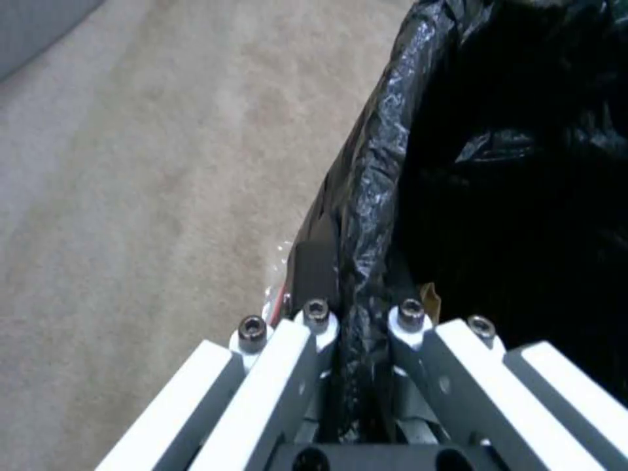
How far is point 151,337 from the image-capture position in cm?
40.9

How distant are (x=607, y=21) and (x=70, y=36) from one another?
0.82m

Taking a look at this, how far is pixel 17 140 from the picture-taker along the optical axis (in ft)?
1.62

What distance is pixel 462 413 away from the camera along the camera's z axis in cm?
7.2

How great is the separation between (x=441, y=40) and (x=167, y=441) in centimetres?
14.1

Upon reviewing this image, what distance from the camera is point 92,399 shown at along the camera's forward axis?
36.2cm

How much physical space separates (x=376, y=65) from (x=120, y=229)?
0.71 m

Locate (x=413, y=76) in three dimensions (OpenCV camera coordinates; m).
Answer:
(0.038, -0.046, 0.122)

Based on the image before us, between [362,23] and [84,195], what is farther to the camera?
[362,23]

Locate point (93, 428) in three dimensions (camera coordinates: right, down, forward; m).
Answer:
(-0.244, 0.160, 0.349)

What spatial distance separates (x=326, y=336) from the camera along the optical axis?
9.1 cm

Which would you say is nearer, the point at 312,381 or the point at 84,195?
the point at 312,381

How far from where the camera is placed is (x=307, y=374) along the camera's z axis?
82 millimetres

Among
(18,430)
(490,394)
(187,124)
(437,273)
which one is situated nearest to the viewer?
(490,394)

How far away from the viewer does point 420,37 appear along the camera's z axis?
0.420 feet

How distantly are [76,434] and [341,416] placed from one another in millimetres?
390

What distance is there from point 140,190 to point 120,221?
53 mm

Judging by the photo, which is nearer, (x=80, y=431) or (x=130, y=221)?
(x=80, y=431)

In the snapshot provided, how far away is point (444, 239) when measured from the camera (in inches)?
8.96

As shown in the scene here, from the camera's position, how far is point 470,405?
0.227 feet

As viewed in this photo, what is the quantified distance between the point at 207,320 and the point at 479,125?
14.78 inches

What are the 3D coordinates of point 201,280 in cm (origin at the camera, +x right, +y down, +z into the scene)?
(-16.3, 4.9, 46.2)

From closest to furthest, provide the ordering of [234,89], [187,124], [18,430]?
[18,430] → [187,124] → [234,89]
